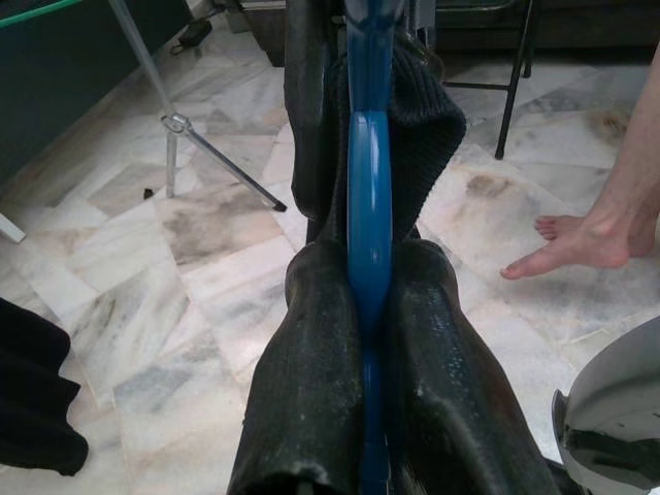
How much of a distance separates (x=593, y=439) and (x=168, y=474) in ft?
2.472

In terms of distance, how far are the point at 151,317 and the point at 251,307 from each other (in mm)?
269

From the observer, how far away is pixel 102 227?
4.318ft

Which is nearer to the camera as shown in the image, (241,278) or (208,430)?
(208,430)

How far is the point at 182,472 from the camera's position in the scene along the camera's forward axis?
0.795 meters

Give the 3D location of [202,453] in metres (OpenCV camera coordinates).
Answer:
(-0.254, 0.400, 0.812)

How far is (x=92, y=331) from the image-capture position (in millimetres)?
1057

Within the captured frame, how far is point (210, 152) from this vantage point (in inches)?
43.37

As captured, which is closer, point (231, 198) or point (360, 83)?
point (360, 83)

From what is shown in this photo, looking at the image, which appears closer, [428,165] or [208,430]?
[428,165]

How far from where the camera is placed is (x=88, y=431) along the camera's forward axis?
0.885m

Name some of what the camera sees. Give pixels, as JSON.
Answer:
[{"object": "blue hanger", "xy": [368, 205]}]

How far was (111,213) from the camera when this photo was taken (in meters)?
1.348

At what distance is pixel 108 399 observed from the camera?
923 millimetres

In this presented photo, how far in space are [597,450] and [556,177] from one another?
34.03 inches

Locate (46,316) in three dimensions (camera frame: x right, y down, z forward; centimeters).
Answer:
(-78.2, 18.0, 112.7)

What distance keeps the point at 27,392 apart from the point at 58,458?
0.463 feet

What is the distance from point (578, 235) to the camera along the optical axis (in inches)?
29.16
